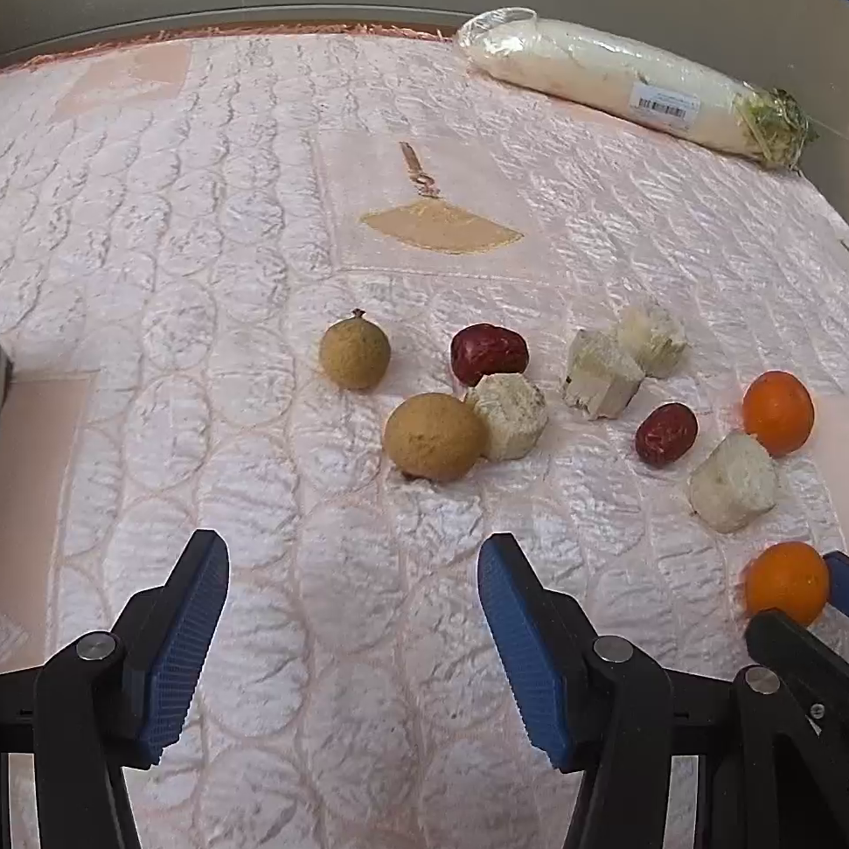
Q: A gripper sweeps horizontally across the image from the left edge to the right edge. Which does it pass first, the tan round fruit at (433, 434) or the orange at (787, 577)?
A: the tan round fruit
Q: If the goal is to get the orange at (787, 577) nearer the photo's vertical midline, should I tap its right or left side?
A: right
